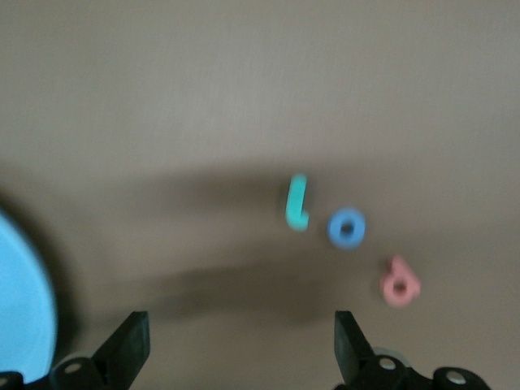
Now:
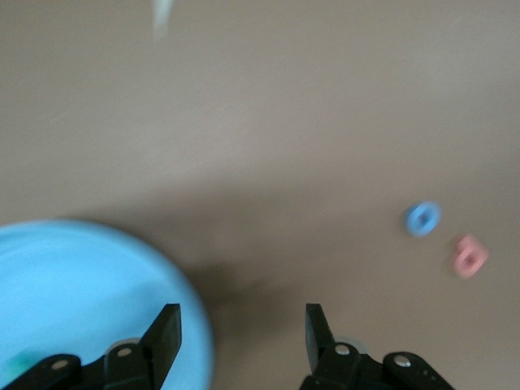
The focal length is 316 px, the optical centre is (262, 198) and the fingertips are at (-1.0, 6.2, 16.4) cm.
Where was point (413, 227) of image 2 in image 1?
[335, 237]
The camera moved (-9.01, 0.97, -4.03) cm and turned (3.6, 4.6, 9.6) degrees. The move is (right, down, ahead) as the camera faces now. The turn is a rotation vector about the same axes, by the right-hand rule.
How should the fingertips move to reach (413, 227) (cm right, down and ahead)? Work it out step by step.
Same point in image 1: (335, 237)
Lens distortion: small
With the camera's turn undone = (335, 237) rotated by (-3.6, -4.6, -9.6) degrees = (316, 246)
Disparity in x = 316 - 413 = -97 px
Pixels from centre = 316 - 262 = 54 px
Depth = (focal length * move right - pixels from centre * move ahead) / disparity = (316 * (-9.01) - 54 * (-4.03)) / (-97) = (-2847.16 - (-217.62)) / (-97) = -2629.54 / (-97) = 27.1 cm
Right of the camera = (x - centre x) * depth / focal length = (413 - 262) * 27.1 / 316 = 12.9 cm
Down from the camera = (y - centre y) * depth / focal length = (227 - 198) * 27.1 / 316 = 2.5 cm
Offset = (right, down, depth) - fingertips = (12.9, 2.5, 27.1) - (-1.0, 6.2, 16.4) = (13.9, -3.7, 10.7) cm
Between the fingers? no
